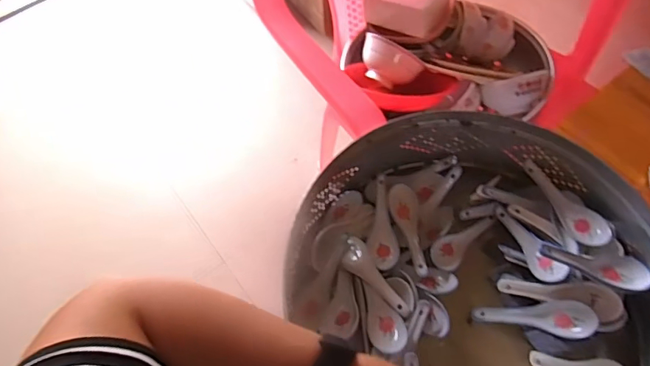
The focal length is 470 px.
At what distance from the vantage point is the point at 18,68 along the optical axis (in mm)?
1616

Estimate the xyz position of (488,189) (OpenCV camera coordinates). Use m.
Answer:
(0.207, 0.008, 0.598)

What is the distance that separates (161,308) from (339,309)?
28.8 centimetres

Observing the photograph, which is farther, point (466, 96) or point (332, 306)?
point (466, 96)

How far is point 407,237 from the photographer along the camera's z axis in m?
0.577

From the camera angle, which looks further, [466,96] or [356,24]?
[356,24]

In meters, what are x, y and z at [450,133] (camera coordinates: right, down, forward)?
(0.155, -0.061, 0.585)

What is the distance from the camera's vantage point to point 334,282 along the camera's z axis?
1.836 feet

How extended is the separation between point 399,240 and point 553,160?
0.206 metres

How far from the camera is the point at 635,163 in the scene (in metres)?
0.643

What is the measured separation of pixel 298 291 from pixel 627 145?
50.1cm

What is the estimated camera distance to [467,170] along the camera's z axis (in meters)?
0.638

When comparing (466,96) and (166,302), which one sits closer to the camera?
(166,302)

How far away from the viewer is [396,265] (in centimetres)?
55.0

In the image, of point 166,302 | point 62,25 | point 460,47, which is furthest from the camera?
point 62,25

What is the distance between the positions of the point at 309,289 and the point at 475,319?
0.196m

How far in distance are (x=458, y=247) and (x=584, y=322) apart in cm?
15.3

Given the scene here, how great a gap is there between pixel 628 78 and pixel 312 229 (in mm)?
542

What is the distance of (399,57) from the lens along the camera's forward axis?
0.786 m

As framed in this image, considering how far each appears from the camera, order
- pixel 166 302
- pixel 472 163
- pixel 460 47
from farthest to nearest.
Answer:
pixel 460 47 → pixel 472 163 → pixel 166 302

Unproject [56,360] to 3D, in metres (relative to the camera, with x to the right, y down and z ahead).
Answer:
(-0.134, 0.088, 0.236)

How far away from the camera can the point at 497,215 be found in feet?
1.951
